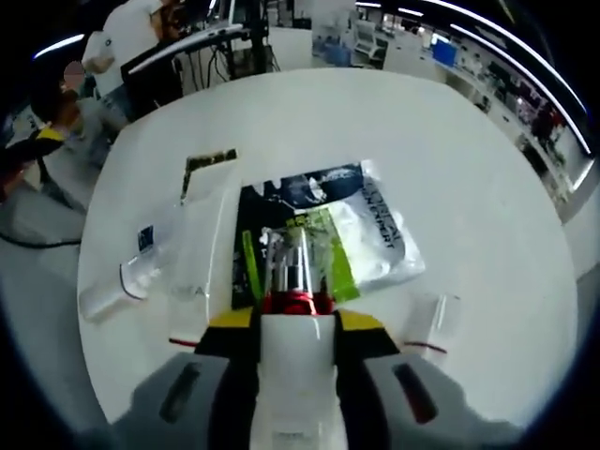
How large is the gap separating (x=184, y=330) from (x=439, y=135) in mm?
397

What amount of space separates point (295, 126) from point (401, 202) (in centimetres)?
15.5

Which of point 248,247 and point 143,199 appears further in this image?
point 143,199

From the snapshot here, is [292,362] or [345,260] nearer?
[292,362]

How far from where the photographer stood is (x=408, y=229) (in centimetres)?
15.4

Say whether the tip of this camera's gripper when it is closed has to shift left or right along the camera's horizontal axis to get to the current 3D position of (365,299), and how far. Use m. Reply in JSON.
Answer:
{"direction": "right", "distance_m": 0.036}

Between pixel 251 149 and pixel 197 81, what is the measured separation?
168.1 centimetres

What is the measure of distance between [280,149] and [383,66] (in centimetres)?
282.6

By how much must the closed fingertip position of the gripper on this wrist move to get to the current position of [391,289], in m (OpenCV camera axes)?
(0.058, -0.007, 0.001)

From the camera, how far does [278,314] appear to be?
88 mm

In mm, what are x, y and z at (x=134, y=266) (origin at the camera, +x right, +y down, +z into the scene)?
(-151, 39, 131)

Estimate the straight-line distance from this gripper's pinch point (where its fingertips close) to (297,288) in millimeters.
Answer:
39

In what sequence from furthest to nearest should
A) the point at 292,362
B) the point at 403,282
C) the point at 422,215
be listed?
the point at 422,215, the point at 403,282, the point at 292,362

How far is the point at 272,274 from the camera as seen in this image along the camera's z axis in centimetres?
10.4

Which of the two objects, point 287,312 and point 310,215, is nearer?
point 287,312

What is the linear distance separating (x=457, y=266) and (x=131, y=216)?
0.335 metres

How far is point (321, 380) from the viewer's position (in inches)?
2.80

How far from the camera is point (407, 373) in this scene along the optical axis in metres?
0.045

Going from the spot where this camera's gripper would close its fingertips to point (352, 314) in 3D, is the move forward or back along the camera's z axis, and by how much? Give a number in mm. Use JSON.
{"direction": "back", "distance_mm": 32}

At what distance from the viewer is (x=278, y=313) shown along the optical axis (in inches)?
3.54

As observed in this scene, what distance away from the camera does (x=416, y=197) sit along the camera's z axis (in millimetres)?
172

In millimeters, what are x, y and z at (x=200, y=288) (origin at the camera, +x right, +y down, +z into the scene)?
(-58, 38, 102)

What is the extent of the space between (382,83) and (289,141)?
1.109 feet

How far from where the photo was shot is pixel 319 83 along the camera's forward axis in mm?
309

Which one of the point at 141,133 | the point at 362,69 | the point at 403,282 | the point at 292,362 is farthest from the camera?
the point at 362,69

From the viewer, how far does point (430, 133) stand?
0.239 meters

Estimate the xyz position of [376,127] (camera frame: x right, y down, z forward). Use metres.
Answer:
(0.107, -0.133, 0.232)
